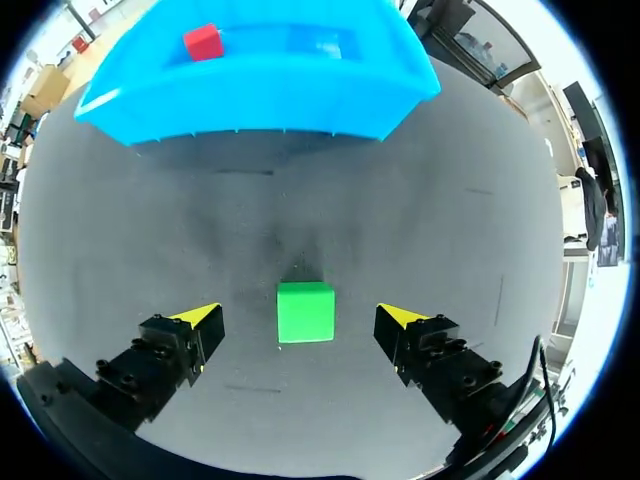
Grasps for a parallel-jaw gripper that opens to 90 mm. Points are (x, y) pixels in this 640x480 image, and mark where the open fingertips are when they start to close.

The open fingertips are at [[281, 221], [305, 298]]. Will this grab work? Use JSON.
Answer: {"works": false, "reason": "finger_hits_object"}

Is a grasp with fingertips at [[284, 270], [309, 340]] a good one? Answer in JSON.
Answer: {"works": true}

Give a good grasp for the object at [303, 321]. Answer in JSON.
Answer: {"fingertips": [[261, 305], [345, 303]]}

